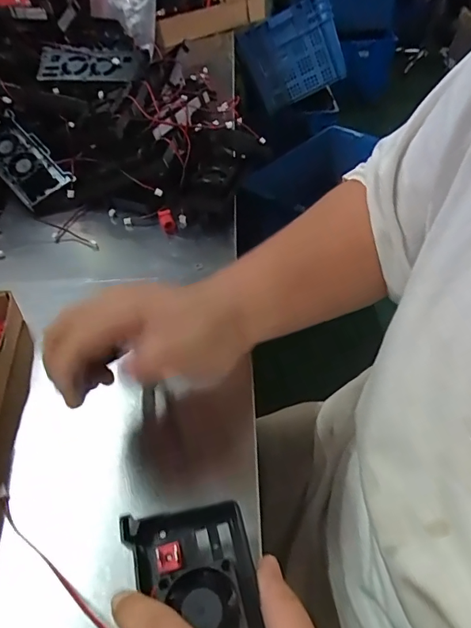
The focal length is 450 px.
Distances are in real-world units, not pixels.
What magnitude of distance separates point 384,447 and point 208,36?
108.1 centimetres

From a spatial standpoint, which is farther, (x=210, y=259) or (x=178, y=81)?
(x=178, y=81)

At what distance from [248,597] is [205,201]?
1.312ft

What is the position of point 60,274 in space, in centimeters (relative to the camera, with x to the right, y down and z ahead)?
(-19.6, -4.4, 50.4)

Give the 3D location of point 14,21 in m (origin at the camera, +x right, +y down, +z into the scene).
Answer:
(-0.315, -0.416, 0.638)

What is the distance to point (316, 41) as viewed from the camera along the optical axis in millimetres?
1774

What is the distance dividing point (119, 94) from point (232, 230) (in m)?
0.259

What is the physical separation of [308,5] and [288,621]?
1.951 meters

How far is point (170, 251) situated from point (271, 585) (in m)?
0.353

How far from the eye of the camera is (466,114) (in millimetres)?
264

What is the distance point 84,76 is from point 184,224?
0.919 ft

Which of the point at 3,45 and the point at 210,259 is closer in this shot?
the point at 210,259

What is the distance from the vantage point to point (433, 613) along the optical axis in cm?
24.9

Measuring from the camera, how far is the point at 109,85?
0.603 meters

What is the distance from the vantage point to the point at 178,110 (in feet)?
1.971

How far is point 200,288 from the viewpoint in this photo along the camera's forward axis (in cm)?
30.5

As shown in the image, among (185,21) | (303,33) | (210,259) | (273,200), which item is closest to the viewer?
(210,259)

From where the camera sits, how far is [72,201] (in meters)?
0.560

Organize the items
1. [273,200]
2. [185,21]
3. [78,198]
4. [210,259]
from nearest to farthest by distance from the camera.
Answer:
[210,259] < [78,198] < [185,21] < [273,200]

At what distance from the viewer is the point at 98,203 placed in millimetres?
565

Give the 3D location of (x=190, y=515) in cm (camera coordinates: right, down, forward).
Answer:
(-2.6, 11.5, 25.7)

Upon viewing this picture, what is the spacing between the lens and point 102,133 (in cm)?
54.0

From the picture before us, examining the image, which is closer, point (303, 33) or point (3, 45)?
point (3, 45)
